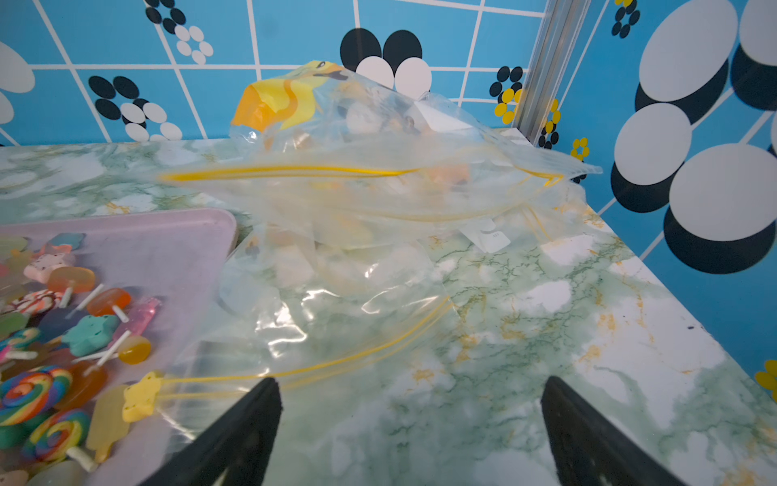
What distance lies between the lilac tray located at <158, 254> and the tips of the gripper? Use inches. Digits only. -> 9.6
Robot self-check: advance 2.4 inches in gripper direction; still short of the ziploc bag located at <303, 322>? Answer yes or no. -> yes
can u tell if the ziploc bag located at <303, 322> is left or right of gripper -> left
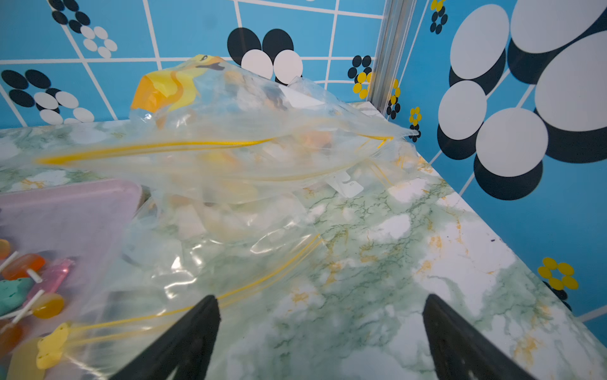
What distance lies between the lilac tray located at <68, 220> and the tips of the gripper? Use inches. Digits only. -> 10.2
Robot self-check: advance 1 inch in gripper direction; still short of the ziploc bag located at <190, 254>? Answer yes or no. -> yes
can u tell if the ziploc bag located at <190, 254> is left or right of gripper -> left
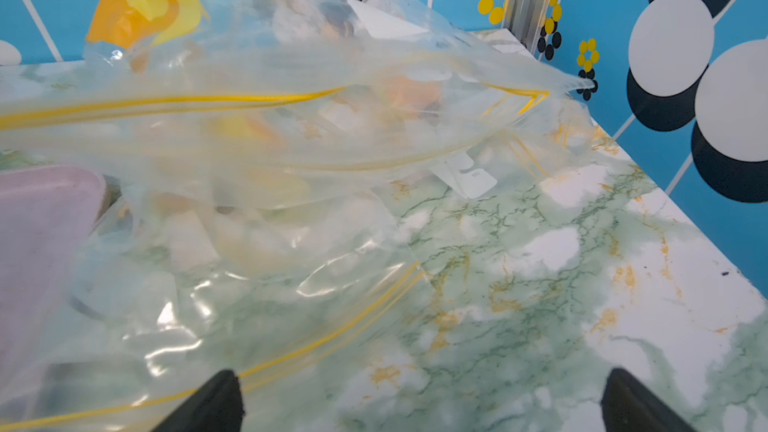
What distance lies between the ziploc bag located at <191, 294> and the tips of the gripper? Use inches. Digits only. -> 5.9
